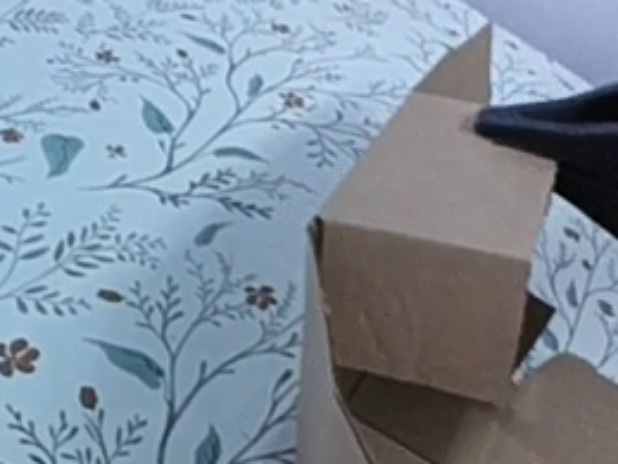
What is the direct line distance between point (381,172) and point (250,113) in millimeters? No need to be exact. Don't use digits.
two hundred six millimetres
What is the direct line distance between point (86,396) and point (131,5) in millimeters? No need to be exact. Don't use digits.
three hundred millimetres
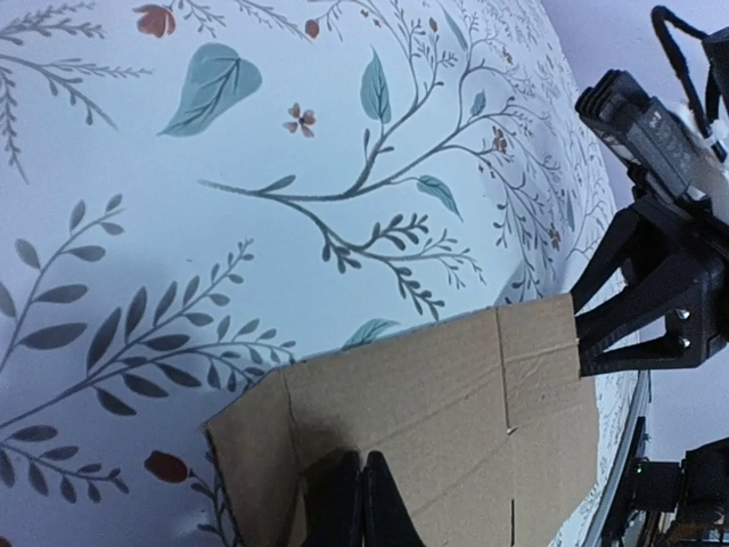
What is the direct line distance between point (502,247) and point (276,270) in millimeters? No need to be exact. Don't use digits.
one hundred sixteen millimetres
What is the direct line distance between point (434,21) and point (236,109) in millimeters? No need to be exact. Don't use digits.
one hundred thirty-two millimetres
